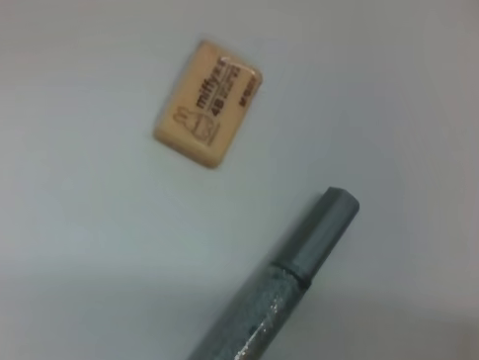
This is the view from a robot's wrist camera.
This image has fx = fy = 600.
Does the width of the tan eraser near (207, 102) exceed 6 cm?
no

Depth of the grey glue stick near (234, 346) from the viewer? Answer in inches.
6.7 in

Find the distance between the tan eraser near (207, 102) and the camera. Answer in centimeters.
17.8 cm

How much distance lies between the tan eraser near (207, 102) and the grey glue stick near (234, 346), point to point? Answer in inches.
2.8 in

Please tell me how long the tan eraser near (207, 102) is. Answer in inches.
1.3 in

